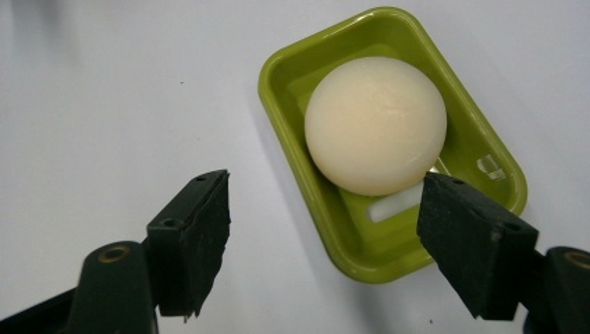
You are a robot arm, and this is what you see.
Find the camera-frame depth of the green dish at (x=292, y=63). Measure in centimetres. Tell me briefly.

Roughly 17.0 cm from the viewpoint.

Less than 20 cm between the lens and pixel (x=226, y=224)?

Yes

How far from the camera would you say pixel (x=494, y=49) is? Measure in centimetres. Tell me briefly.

Looks like 18.7 cm.

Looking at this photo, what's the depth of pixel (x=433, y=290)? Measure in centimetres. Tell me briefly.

It's roughly 15.6 cm from the lens.

